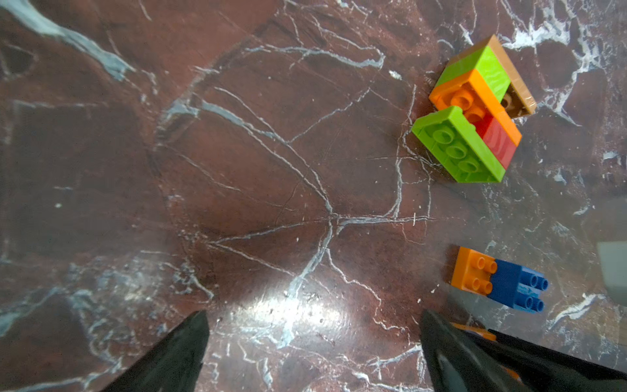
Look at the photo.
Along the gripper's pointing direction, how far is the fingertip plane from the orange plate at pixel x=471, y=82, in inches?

3.6 inches

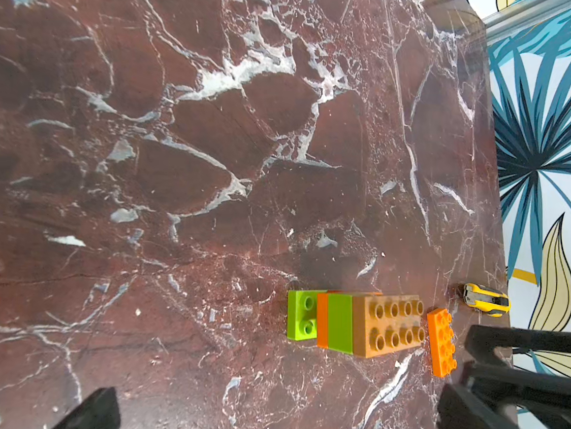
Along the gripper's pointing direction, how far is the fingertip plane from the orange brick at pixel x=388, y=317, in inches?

3.6 inches

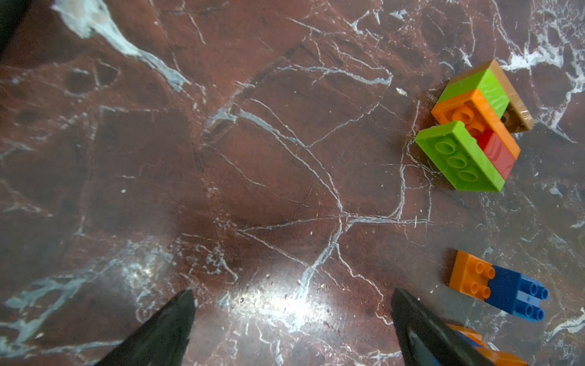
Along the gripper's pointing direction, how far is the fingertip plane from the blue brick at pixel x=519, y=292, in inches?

1.9 inches

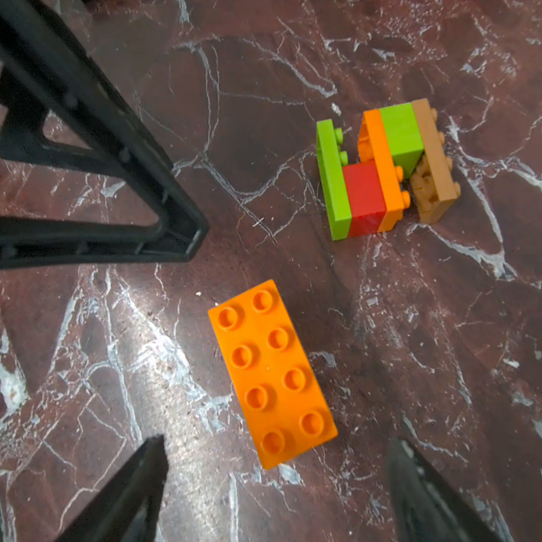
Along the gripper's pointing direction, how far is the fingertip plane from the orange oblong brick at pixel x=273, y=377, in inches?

1.4 inches

